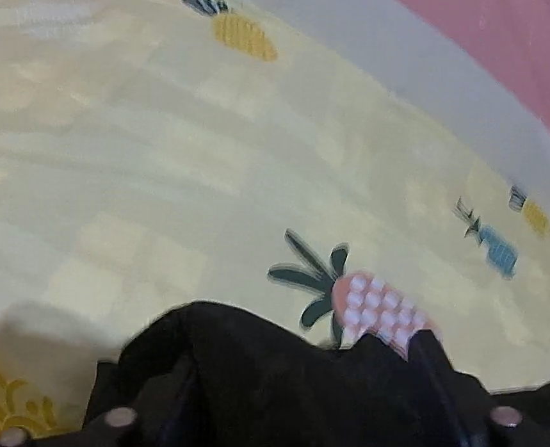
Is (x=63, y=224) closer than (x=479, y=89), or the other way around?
(x=63, y=224)

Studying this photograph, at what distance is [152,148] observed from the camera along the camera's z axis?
0.320m

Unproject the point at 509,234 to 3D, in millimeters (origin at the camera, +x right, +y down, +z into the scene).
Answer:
(438, 18, 644)

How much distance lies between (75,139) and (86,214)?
0.242ft

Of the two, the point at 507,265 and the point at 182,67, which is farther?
the point at 507,265

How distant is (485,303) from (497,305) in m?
0.038

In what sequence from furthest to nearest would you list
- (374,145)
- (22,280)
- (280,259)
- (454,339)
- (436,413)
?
(374,145) → (454,339) → (280,259) → (22,280) → (436,413)

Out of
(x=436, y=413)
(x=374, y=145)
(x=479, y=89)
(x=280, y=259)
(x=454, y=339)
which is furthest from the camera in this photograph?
(x=479, y=89)

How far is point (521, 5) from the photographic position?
514 mm

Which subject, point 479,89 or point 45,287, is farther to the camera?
point 479,89

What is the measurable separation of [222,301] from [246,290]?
2.4cm

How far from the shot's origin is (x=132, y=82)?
1.177ft

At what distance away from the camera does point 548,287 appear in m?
0.632

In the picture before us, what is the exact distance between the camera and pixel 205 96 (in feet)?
1.342

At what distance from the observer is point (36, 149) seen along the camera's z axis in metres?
0.252

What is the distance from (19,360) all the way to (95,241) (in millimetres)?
95

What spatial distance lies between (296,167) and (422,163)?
0.285m

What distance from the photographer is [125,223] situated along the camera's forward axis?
261mm

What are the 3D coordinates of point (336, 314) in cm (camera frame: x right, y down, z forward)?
(5.1, 7.5, 31.9)

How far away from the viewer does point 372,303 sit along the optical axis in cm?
35.0

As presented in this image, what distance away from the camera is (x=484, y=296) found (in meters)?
0.473

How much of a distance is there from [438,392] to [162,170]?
10.90 inches

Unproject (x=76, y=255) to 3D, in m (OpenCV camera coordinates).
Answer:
(-0.125, 0.019, 0.225)
